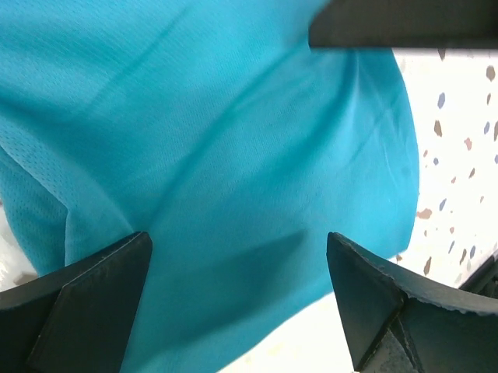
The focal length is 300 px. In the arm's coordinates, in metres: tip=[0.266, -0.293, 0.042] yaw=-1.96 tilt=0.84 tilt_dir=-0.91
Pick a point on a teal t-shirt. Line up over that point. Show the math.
Teal t-shirt: at (187, 122)
Going straight down, the gripper lands at: (222, 230)
Offset right in the image ≈ -0.020 m
Offset up in the image ≈ 0.056 m
Image right, in the arm's axes = (cos(yaw), sin(yaw)) = (cos(-1.96), sin(-1.96)) = (-0.379, -0.925)
Image up, in the arm's axes = (-sin(yaw), cos(yaw)) = (0.925, -0.379)
Move = offset right · image right + offset up · image up = -0.020 · (-0.379, -0.925) + 0.056 · (0.925, -0.379) = (0.059, -0.003) m
Target = tip + move = (0.266, -0.293) + (0.059, -0.003) = (0.325, -0.296) m
Length of the move = √(0.059² + (-0.003)²) = 0.059 m
Lined up to begin with (within 0.02 m)? 0.059 ≥ 0.02, so no
